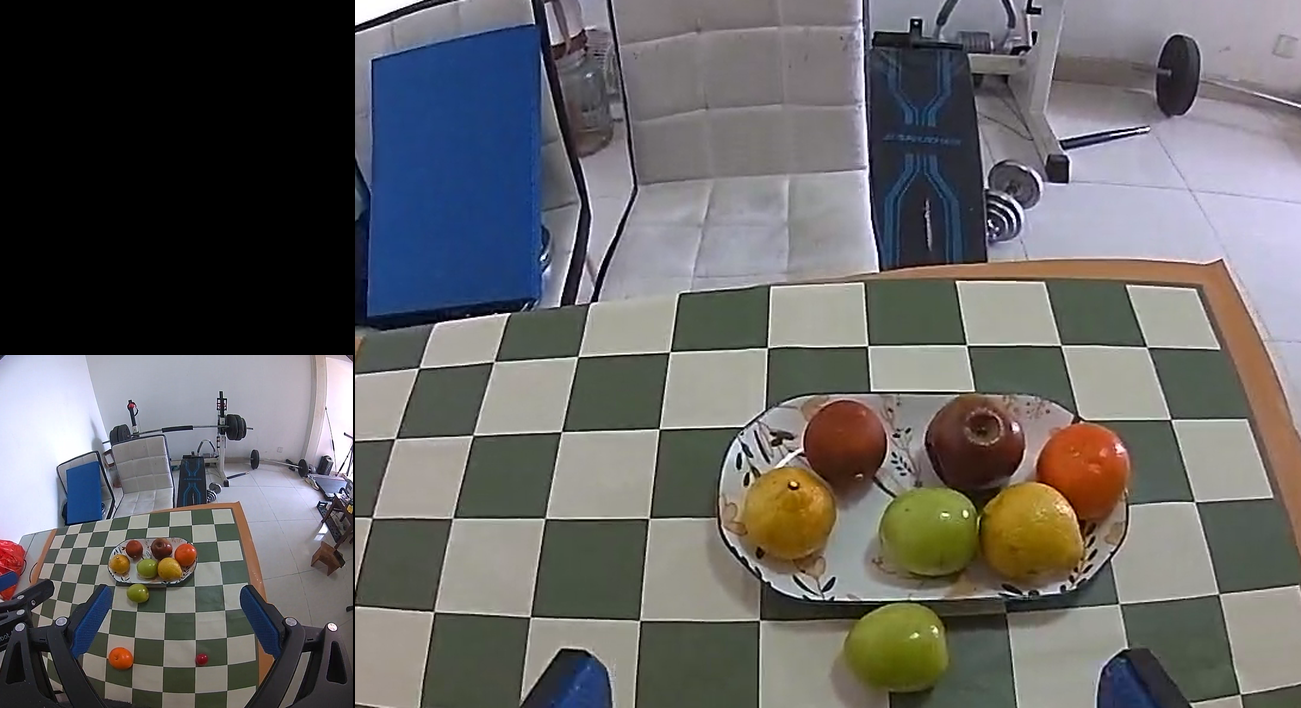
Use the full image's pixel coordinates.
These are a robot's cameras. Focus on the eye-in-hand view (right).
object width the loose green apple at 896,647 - 5.9cm
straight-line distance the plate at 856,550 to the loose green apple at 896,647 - 8.7cm
